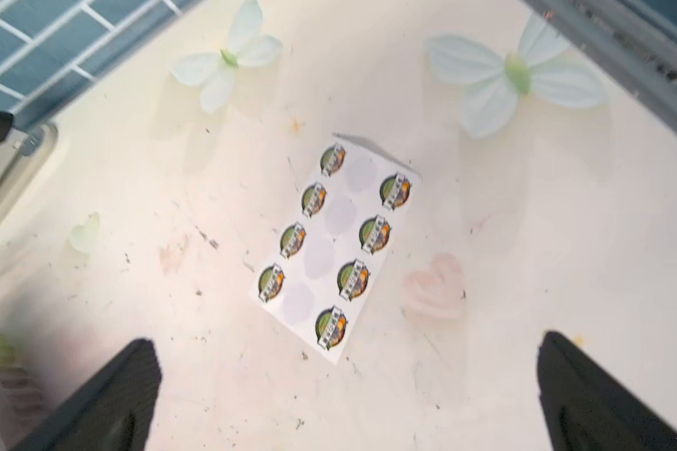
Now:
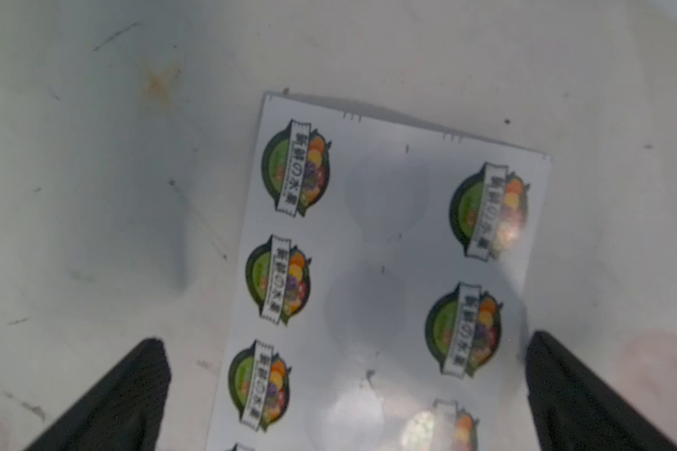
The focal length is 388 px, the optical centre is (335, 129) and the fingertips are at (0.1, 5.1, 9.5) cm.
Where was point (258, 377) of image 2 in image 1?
[293, 236]
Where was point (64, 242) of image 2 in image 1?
[242, 172]
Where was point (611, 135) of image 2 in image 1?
[445, 174]
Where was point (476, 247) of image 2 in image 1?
[387, 203]
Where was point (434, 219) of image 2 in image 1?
[374, 188]
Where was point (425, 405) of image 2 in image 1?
[351, 260]
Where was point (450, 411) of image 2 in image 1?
[360, 265]
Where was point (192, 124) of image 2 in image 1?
[302, 139]
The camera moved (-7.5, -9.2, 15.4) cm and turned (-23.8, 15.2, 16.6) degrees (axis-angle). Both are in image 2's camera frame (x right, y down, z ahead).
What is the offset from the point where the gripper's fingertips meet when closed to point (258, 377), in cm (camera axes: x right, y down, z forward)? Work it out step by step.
Same point in image 1: (293, 236)
Lens distortion: small
Corrected for the turn = (293, 236) rotated by (23.8, -15.2, -16.6) degrees = (197, 98)
Disparity in y = 98 - 377 = -279 px
Pixels from centre = 98 - 129 = -31 px
Depth = (focal length · move down - pixels from centre · move ahead) / disparity = (388 · (-9.2) - (-31) · 15.4) / (-279) = (-3569.6 - (-477.4)) / (-279) = -3092.2 / (-279) = 11.1 cm
Right of the camera ≈ -2.2 cm
Down from the camera ≈ 6.6 cm
From the fingertips = (right, down, depth) - fingertips = (-2.2, 6.6, 11.1) - (0.1, 5.1, 9.5) = (-2.3, 1.5, 1.6) cm
Would the fingertips close on that exact spot? no
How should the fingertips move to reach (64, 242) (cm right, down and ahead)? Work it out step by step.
Same point in image 1: (242, 172)
Lens distortion: small
Corrected for the turn = (242, 172) rotated by (23.8, -15.2, -16.6) degrees = (112, 50)
Disparity in y = 50 - 242 = -192 px
Pixels from centre = 50 - 129 = -79 px
Depth = (focal length · move down - pixels from centre · move ahead) / disparity = (388 · (-9.2) - (-79) · 15.4) / (-192) = (-3569.6 - (-1216.6)) / (-192) = -2353 / (-192) = 12.3 cm
Right of the camera ≈ -8.7 cm
Down from the camera ≈ 3.3 cm
From the fingertips = (right, down, depth) - fingertips = (-8.7, 3.3, 12.3) - (0.1, 5.1, 9.5) = (-8.8, -1.8, 2.8) cm
Would the fingertips close on that exact spot? no
